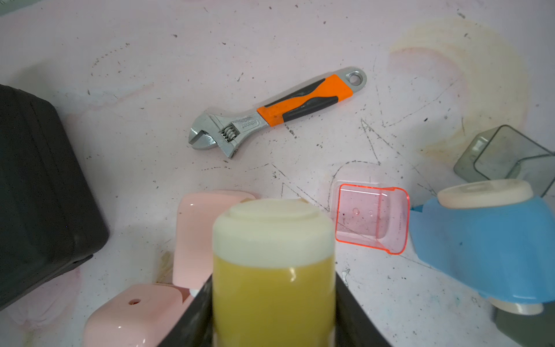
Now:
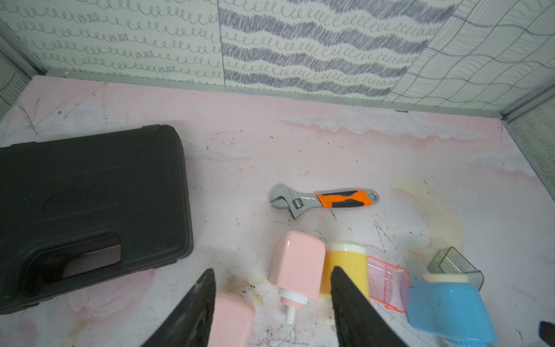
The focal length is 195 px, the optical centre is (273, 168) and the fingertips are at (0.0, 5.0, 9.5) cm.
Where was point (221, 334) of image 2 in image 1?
out of view
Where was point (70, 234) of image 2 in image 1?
out of view
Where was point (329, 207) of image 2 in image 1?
[280, 123]
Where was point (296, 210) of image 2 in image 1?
[227, 145]
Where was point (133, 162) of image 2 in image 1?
out of view
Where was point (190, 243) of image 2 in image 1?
[83, 239]
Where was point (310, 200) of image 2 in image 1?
[249, 121]
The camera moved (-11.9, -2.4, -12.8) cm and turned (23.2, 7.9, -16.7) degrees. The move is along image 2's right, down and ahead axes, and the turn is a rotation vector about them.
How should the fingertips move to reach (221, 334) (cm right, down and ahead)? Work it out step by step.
In image 1: out of view, so can't triangulate
Depth ~ 19.1 cm
Right of the camera ~ -5.2 cm
Down from the camera ~ 15.3 cm
From the fingertips = (right, down, depth) - fingertips = (-5.2, 15.3, 19.1) - (0.0, 5.0, 9.5) = (-5.2, 10.3, 9.6) cm
Is that point where the fingertips would close? no
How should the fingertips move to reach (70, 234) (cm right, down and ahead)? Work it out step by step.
In image 1: out of view, so can't triangulate
Depth ~ 22.2 cm
Right of the camera ~ -23.2 cm
Down from the camera ~ 7.1 cm
From the fingertips = (right, down, depth) - fingertips = (-23.2, 7.1, 22.2) - (0.0, 5.0, 9.5) = (-23.2, 2.1, 12.7) cm
Is that point where the fingertips would close? no
